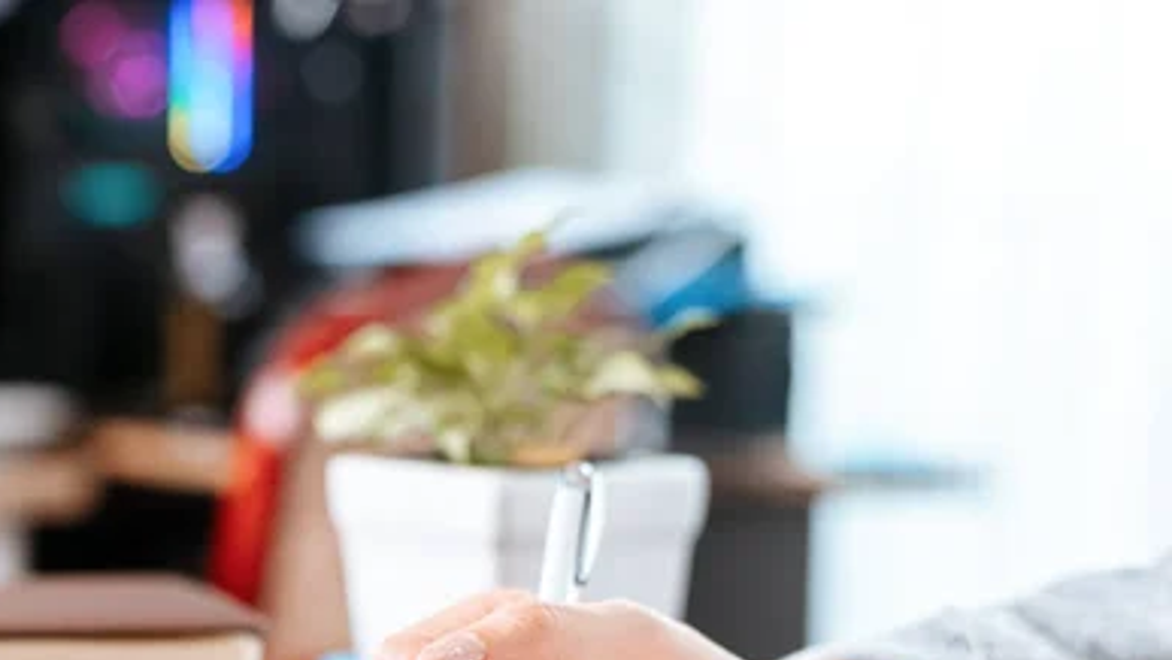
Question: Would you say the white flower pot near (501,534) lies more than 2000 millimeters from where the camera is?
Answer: No

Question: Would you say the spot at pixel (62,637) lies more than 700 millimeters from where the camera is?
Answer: Yes

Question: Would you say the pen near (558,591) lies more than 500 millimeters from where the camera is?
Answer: Yes

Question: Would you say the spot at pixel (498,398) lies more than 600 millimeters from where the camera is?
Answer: Yes

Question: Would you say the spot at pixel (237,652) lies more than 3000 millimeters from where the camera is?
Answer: No

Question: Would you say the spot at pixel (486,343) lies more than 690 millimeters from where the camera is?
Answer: Yes

